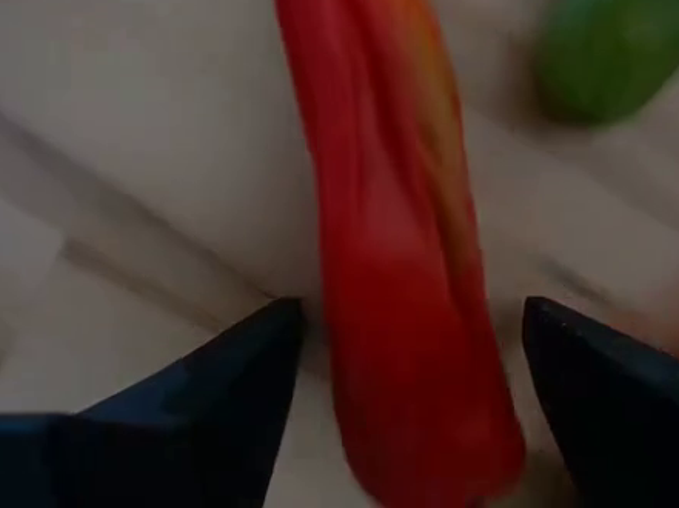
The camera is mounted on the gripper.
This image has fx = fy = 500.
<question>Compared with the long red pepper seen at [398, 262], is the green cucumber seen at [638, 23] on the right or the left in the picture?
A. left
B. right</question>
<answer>B</answer>
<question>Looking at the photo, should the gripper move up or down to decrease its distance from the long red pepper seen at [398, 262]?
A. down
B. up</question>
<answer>B</answer>
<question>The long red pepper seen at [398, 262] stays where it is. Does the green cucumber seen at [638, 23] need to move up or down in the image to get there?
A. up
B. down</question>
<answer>B</answer>
